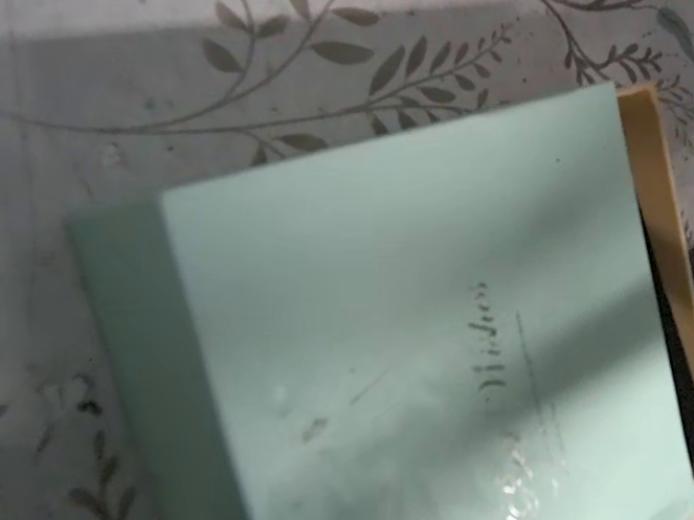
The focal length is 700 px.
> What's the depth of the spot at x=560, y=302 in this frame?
about 4.8 inches
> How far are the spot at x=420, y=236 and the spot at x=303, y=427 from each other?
about 1.1 inches
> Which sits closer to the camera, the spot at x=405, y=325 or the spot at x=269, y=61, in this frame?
the spot at x=405, y=325
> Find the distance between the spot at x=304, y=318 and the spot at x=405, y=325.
about 0.6 inches
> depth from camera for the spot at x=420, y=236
about 4.2 inches
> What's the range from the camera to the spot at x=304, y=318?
about 3.8 inches
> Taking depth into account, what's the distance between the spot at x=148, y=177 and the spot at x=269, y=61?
about 1.1 inches
